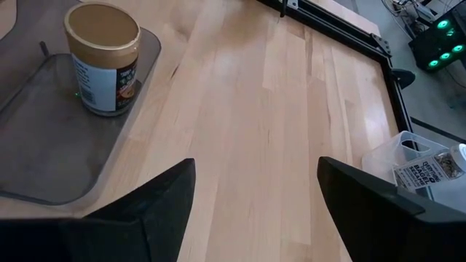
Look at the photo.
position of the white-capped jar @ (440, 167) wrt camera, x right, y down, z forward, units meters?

(0.329, 0.060, 0.369)

